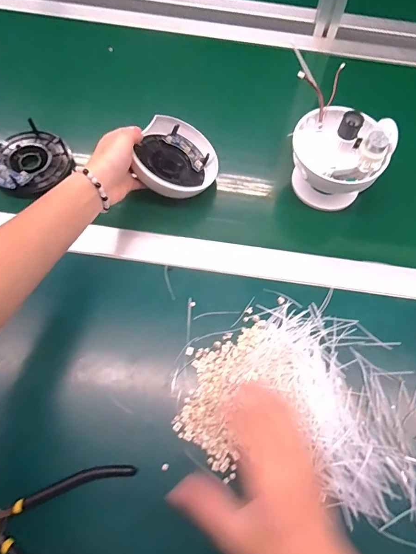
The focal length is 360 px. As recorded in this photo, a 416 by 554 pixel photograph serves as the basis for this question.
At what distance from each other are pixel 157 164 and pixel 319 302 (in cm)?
27.4

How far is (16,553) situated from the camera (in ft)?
1.043

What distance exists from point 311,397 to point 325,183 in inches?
9.90

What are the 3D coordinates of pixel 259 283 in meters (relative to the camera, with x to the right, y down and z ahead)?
(0.063, 0.009, 0.423)

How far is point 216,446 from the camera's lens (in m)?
0.352

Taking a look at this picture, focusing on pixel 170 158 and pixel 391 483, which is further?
pixel 170 158

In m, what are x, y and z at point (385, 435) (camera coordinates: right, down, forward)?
(0.184, 0.165, 0.357)

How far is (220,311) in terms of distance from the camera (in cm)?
41.2

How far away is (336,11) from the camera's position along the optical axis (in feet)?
1.958

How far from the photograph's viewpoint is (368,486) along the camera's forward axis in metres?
0.335

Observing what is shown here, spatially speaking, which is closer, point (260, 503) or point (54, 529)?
point (260, 503)

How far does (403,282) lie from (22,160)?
51.9 centimetres

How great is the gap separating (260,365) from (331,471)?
121 mm

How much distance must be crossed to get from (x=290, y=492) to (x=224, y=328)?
18.9 cm

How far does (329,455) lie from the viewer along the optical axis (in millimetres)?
345

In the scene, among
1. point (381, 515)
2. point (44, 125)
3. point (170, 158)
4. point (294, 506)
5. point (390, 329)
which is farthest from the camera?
point (44, 125)

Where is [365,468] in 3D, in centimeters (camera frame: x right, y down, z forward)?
(15.5, 18.9, 34.1)

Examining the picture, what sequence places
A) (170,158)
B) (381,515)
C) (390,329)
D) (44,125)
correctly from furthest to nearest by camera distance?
(44,125), (170,158), (390,329), (381,515)

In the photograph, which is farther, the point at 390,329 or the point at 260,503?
the point at 390,329

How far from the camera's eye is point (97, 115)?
68.5cm

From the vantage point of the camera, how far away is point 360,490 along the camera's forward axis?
33.4 centimetres

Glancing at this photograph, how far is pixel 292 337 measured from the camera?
15.55 inches

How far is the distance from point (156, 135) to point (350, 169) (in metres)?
0.258
